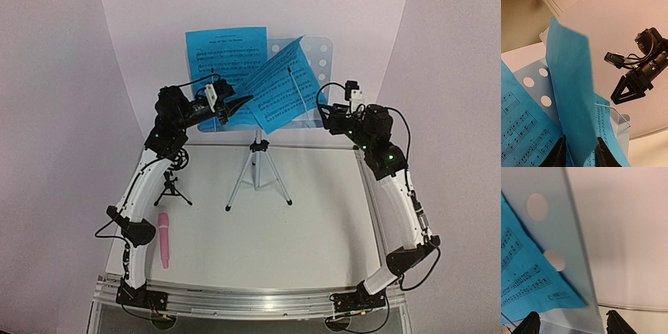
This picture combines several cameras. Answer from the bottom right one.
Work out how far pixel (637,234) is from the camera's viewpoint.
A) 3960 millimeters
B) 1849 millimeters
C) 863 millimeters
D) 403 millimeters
D

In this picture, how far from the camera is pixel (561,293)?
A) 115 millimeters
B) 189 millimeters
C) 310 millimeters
A

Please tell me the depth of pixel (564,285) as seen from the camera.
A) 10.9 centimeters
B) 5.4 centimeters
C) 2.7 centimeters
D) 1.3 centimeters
A

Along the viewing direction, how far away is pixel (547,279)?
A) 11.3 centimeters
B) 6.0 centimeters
A

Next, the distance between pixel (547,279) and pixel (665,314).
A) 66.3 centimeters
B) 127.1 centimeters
A

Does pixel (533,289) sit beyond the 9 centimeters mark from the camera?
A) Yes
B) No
A

